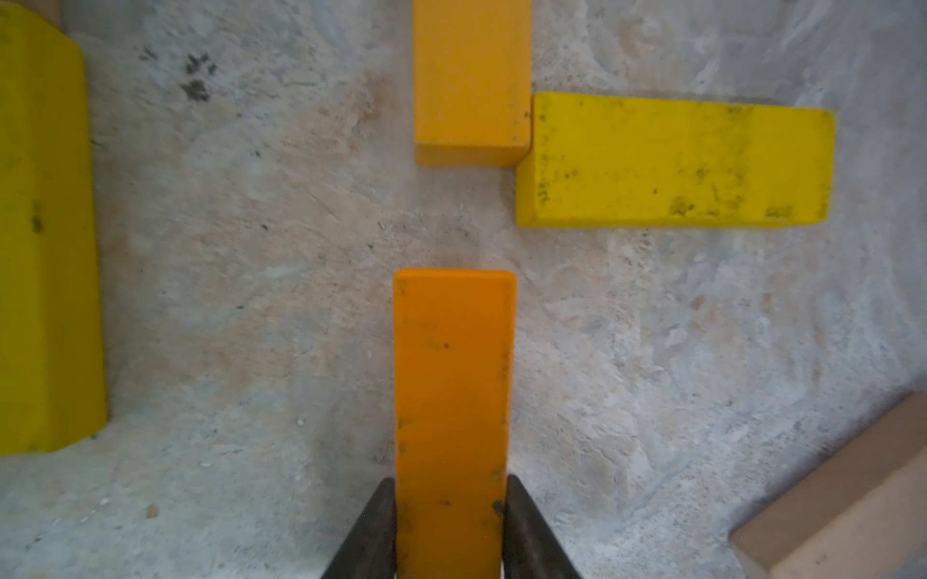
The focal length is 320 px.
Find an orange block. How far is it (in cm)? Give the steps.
Location: (458, 515)
Edge pixels: (396, 424), (508, 424)
Apparent span = 508 - 396 = 112 px
Physical span ≈ 2.7 cm
Distance = focal length × physical span / apparent span = 320 × 2.7 / 112 = 7.7 cm
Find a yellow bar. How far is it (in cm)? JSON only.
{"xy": [625, 161], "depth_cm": 8.3}
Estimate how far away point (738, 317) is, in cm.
10.5
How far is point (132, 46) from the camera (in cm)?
7.9
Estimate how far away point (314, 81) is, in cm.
8.4
